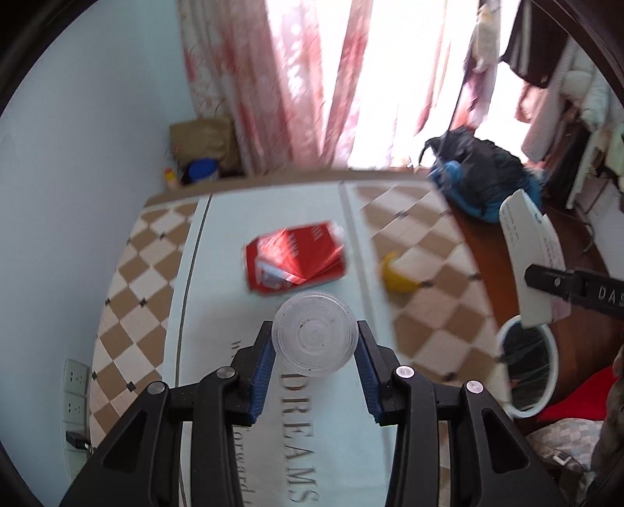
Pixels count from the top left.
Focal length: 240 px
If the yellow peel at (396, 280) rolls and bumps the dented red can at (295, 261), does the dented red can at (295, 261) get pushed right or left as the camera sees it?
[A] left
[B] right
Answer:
A
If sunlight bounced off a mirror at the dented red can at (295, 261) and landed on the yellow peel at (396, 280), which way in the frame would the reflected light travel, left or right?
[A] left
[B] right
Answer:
B
